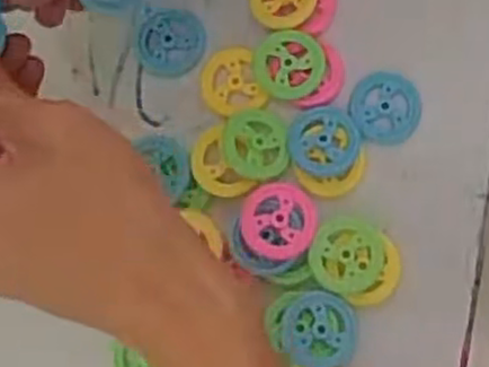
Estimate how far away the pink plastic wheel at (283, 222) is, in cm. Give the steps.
Opposite edges: (278, 181), (278, 263)
Real span ≈ 3.3 cm
Apparent span = 263 − 181 = 82 px
Focal length ≈ 790 px
Distance from the camera = focal length × real span ÷ apparent span = 790 × 3.3 ÷ 82 = 31.8 cm
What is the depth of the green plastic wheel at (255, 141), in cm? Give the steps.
Opposite edges: (256, 109), (256, 182)
Real span ≈ 3.0 cm
Apparent span = 182 − 109 = 73 px
Distance from the camera = focal length × real span ÷ apparent span = 790 × 3.0 ÷ 73 = 32.5 cm
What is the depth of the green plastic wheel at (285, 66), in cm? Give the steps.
Opposite edges: (253, 67), (327, 66)
Real span ≈ 3.1 cm
Apparent span = √((327 − 253)² + (67 − 66)²) = 74 px
Distance from the camera = focal length × real span ÷ apparent span = 790 × 3.1 ÷ 74 = 33.1 cm
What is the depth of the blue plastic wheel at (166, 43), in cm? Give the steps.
Opposite edges: (135, 43), (206, 43)
Real span ≈ 3.1 cm
Apparent span = 206 − 135 = 71 px
Distance from the camera = focal length × real span ÷ apparent span = 790 × 3.1 ÷ 71 = 34.5 cm
